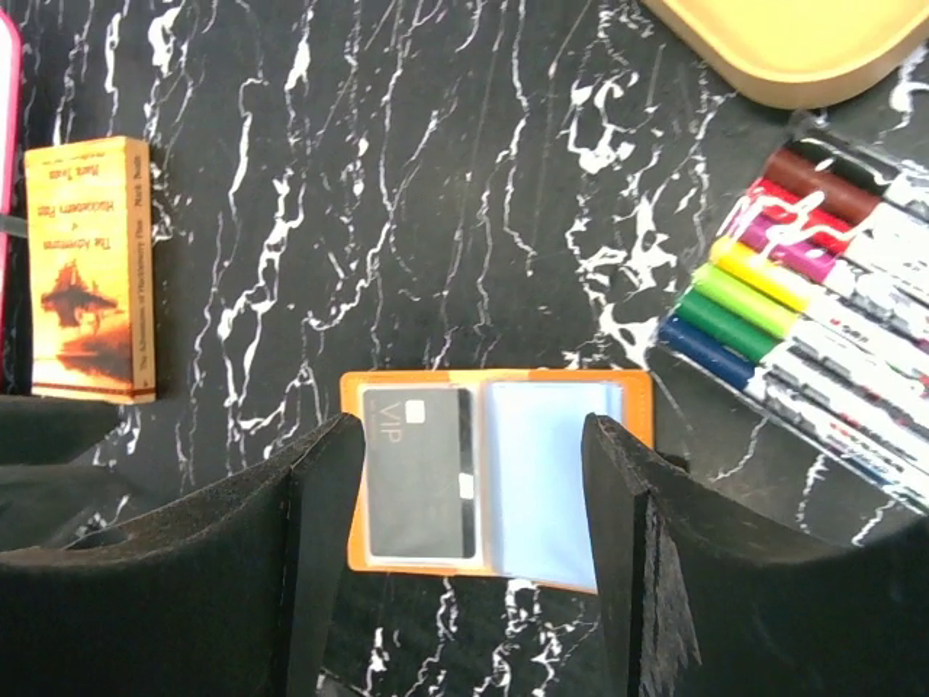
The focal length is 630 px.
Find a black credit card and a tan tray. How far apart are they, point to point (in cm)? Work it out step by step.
Black credit card: pixel (415, 417), depth ≈ 31.0 cm
Tan tray: pixel (800, 51), depth ≈ 24.2 cm
Gap in the image plane ≈ 21.7 cm
Depth gap = 31.0 - 24.2 = 6.8 cm
Straight-line distance = √(gap in the image plane² + depth gap²) = √(21.7² + 6.8²) = 22.7 cm
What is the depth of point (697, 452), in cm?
27.1
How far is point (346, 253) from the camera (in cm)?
35.0
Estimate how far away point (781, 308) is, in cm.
23.9
